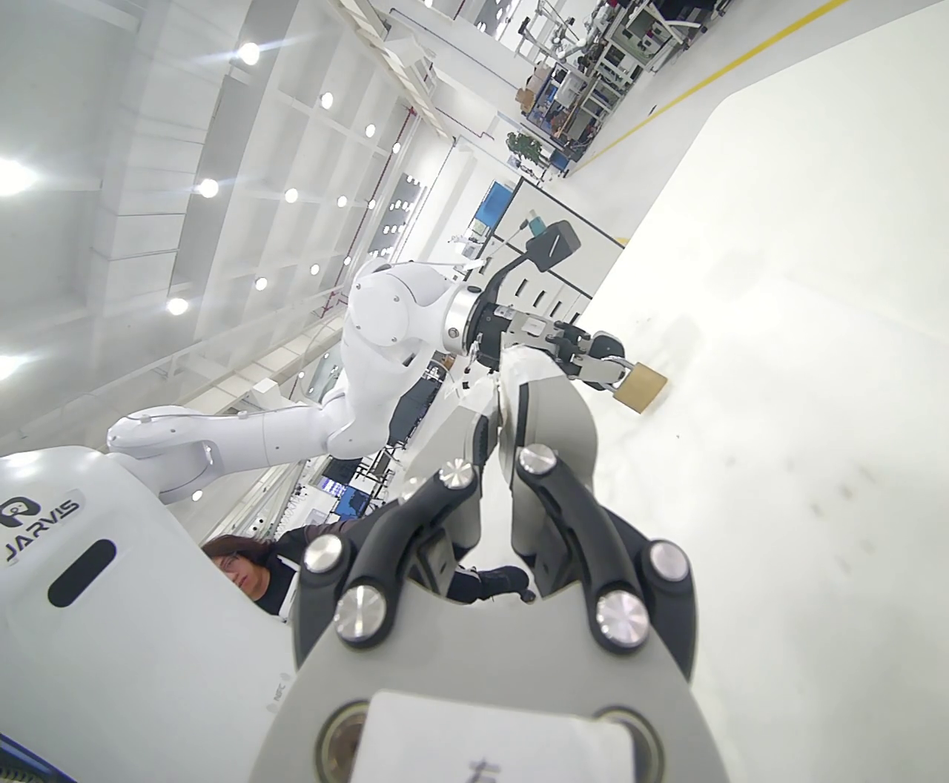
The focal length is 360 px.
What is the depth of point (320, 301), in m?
5.765
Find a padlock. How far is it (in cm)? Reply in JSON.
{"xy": [642, 387], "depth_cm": 35.5}
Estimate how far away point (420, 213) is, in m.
5.601
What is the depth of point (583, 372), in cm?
35.0
